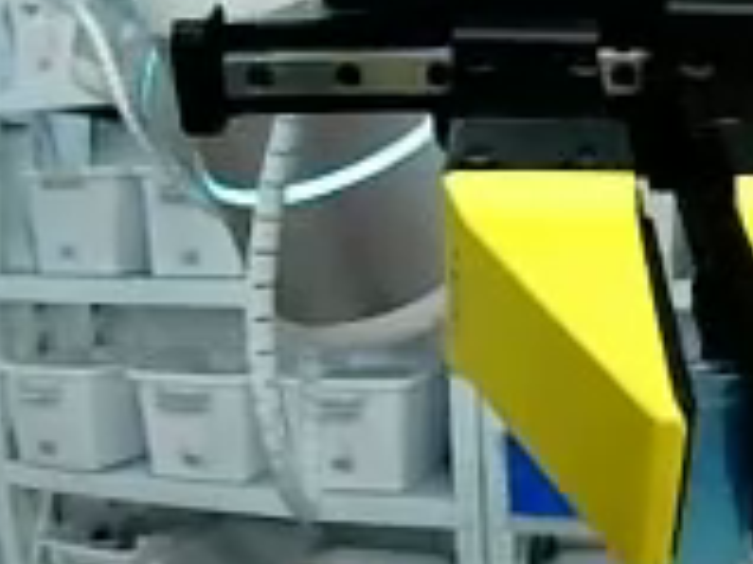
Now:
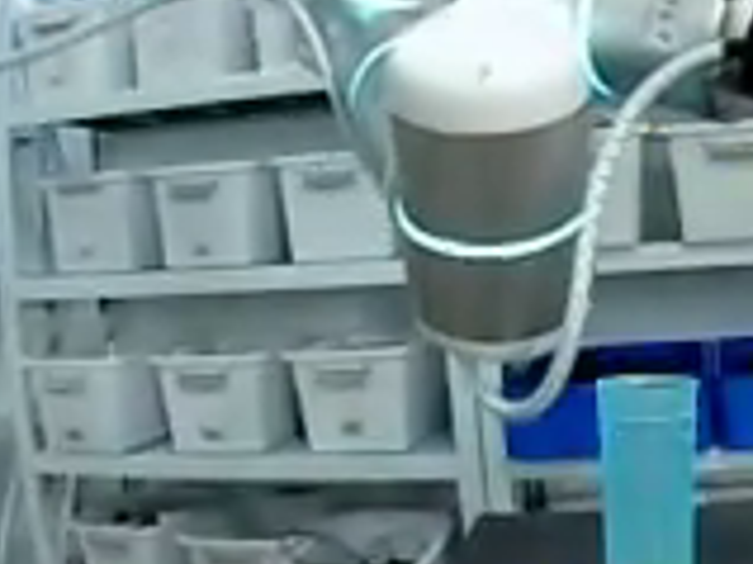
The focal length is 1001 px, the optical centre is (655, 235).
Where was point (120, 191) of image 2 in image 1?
[107, 189]
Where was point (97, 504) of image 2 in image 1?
[76, 521]
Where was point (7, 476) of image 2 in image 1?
out of view
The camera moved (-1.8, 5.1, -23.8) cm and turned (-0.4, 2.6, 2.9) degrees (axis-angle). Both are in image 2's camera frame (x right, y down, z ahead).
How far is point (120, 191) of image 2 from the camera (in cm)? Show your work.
In image 1: (107, 189)
Lens distortion: too large to triangulate
Estimated depth: about 208.8 cm
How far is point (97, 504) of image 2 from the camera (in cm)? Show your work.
In image 1: (76, 521)
Lens distortion: too large to triangulate
Estimated depth: about 238.7 cm
